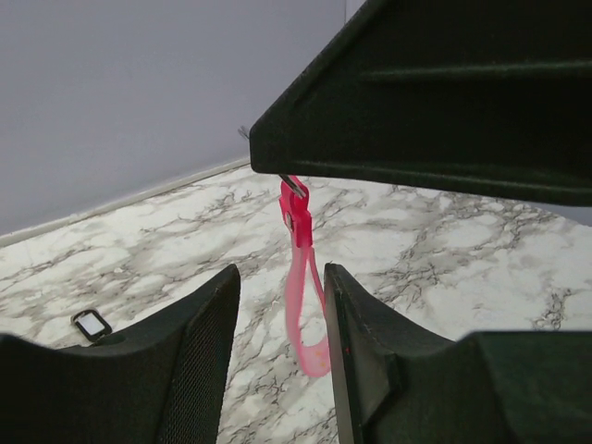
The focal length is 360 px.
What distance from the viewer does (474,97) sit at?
7.7cm

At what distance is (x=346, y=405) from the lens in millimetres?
82

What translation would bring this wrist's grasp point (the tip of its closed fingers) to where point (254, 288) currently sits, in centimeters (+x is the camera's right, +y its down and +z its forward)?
(-4.1, 4.8, 24.5)

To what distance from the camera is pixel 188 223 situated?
50.3cm

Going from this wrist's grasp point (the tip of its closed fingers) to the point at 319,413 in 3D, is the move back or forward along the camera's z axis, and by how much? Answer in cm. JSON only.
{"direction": "forward", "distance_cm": 13.0}

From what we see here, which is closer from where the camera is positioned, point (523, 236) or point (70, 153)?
point (523, 236)

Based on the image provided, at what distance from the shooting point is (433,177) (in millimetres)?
81

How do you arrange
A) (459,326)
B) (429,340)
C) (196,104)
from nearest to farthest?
(429,340)
(459,326)
(196,104)

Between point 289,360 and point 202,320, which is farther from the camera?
point 289,360

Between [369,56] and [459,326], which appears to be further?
[459,326]

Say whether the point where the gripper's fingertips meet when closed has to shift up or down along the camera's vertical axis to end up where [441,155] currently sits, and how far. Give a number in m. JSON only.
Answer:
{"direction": "up", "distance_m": 0.035}

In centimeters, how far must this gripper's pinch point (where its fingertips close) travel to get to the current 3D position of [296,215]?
2.9

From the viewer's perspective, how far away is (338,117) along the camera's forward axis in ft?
0.289

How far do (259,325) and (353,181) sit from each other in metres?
0.324

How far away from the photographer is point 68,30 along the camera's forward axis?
447mm

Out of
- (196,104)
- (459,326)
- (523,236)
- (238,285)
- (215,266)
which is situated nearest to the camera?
(238,285)

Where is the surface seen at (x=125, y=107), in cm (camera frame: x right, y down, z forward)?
(-25.4, -17.4, 52.6)

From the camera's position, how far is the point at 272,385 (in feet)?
0.983

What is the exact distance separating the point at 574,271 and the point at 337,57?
45.6cm

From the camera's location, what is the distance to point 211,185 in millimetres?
596

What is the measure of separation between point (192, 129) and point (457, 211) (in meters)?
0.439

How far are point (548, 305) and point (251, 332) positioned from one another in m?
0.303

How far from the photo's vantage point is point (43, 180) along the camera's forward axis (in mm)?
498

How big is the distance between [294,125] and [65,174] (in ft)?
1.766

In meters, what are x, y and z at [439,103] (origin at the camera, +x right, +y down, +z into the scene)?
(0.031, -0.027, 0.079)

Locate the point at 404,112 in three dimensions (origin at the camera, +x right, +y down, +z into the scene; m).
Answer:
(0.024, -0.026, 0.082)
